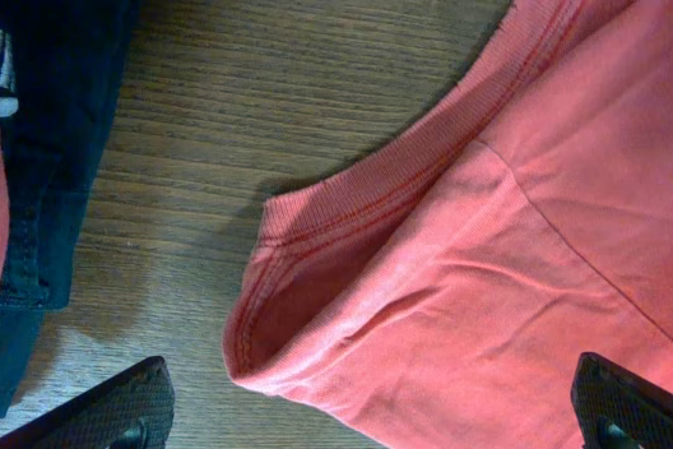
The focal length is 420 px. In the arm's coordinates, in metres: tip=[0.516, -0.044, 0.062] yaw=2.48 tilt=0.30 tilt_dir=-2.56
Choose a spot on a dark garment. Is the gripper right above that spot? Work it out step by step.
Dark garment: pixel (70, 33)
Going straight down, the gripper lands at: (356, 294)
Gap right in the picture ~ -0.080 m
Gap up in the picture ~ 0.082 m
Picture right, in the arm's axes = (cos(yaw), sin(yaw)) = (cos(2.48), sin(2.48)) = (-0.789, 0.614)
Picture up, in the arm's axes = (-sin(yaw), cos(yaw)) = (-0.614, -0.789)
Move = gap right * picture right + gap up * picture up = -0.080 * (-0.789, 0.614) + 0.082 * (-0.614, -0.789) = (0.013, -0.114) m
Goal = tip + move = (0.516, -0.044) + (0.013, -0.114) = (0.529, -0.158) m
Length of the move = sqrt(0.013**2 + (-0.114)**2) = 0.115 m
Lined up (within 0.02 m)? 0.115 >= 0.02, so no
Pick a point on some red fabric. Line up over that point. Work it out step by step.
Red fabric: pixel (555, 228)
Going straight down, the gripper lands at: (356, 294)
Gap right in the picture ~ 0.079 m
Gap up in the picture ~ 0.024 m
Picture right, in the arm's axes = (cos(yaw), sin(yaw)) = (cos(2.48), sin(2.48)) = (-0.789, 0.614)
Picture up, in the arm's axes = (-sin(yaw), cos(yaw)) = (-0.614, -0.789)
Move = gap right * picture right + gap up * picture up = 0.079 * (-0.789, 0.614) + 0.024 * (-0.614, -0.789) = (-0.077, 0.030) m
Goal = tip + move = (0.516, -0.044) + (-0.077, 0.030) = (0.439, -0.014) m
Length of the move = sqrt((-0.077)**2 + 0.030**2) = 0.083 m
Lined up before the move (within 0.02 m)? 0.083 >= 0.02, so no
